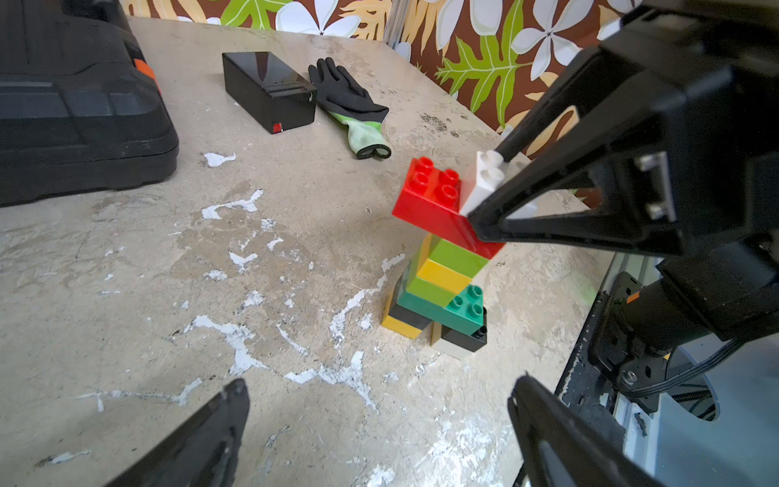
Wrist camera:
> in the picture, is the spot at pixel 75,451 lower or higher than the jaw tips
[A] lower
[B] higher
A
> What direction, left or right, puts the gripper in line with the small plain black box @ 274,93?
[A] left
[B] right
A
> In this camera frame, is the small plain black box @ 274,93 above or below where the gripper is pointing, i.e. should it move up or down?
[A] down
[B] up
B
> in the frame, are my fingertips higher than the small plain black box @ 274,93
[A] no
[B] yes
A
